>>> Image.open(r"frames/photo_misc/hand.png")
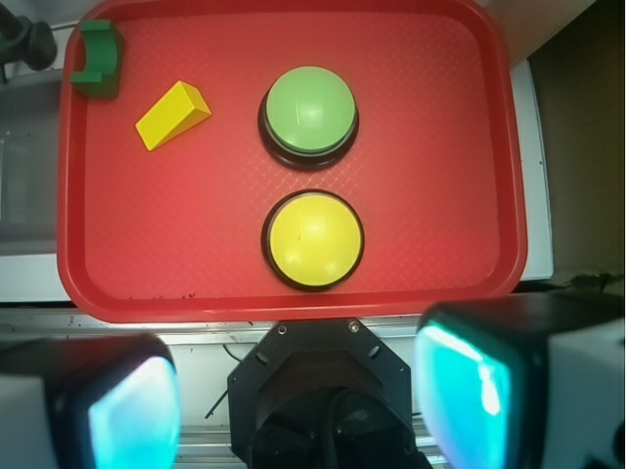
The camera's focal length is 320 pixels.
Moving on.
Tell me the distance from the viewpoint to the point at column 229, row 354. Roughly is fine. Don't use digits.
twenty-eight centimetres
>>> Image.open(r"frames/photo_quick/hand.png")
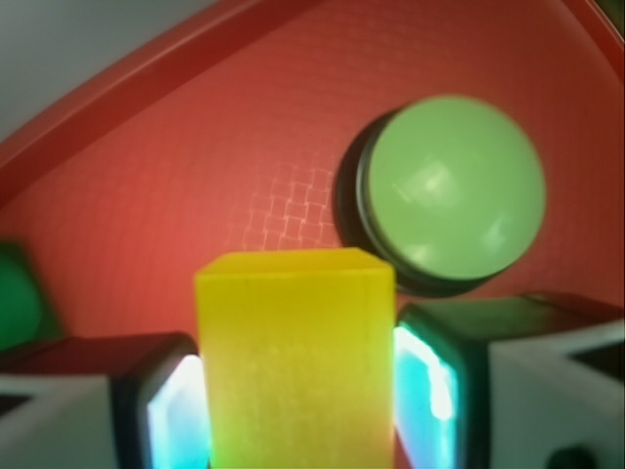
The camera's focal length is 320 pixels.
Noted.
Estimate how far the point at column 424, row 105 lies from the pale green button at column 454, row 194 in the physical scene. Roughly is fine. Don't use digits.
four centimetres
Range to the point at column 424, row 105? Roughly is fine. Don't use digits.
twelve centimetres
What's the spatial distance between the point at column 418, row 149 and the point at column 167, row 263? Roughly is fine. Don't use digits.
eleven centimetres
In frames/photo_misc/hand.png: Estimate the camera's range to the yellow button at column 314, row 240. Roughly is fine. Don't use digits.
twenty-five centimetres
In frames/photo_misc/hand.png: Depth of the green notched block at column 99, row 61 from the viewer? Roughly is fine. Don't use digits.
twenty-eight centimetres
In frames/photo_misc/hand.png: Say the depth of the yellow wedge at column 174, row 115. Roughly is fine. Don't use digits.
twenty-eight centimetres
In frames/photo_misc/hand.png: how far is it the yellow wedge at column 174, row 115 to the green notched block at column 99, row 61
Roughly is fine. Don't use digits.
ten centimetres
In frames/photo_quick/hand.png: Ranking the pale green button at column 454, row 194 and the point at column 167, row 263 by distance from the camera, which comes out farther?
the point at column 167, row 263
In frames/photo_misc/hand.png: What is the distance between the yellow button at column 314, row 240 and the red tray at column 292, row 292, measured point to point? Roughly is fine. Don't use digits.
six centimetres
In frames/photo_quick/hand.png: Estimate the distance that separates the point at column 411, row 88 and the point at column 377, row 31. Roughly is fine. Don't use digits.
four centimetres
